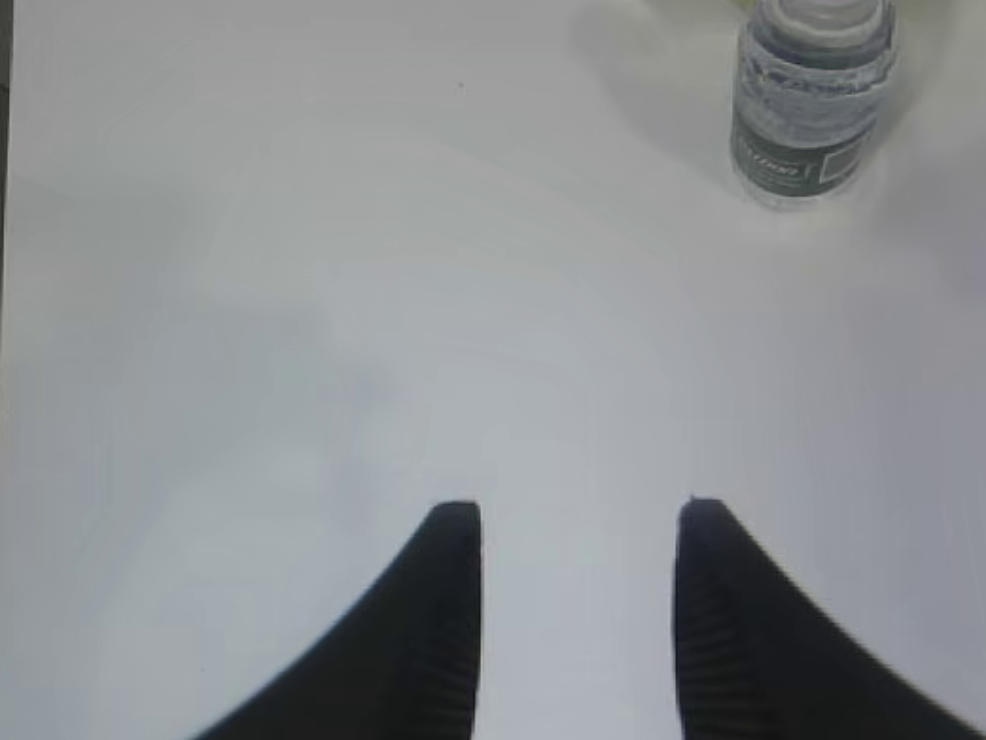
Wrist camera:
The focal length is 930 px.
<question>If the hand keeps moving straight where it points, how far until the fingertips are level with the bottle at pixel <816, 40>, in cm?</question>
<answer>22.5 cm</answer>
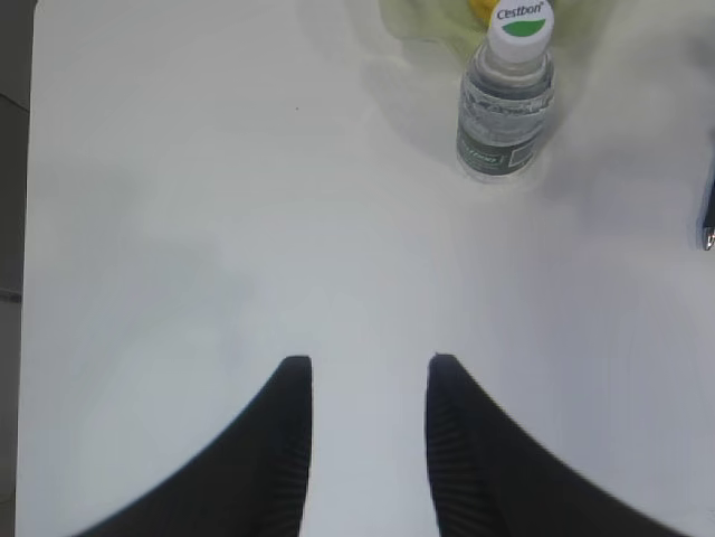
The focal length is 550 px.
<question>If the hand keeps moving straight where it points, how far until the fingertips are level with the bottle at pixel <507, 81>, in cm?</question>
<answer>22.5 cm</answer>
